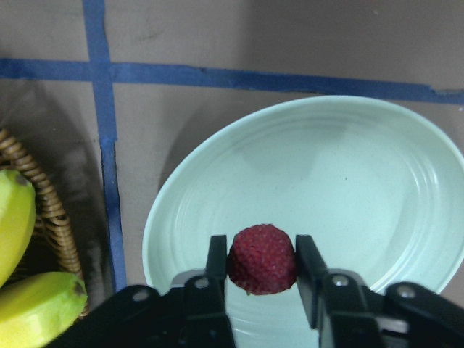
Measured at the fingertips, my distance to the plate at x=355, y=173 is 79 mm.
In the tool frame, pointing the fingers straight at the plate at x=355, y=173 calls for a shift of 56 mm to the right and 29 mm up.
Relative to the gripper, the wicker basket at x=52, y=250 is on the left.
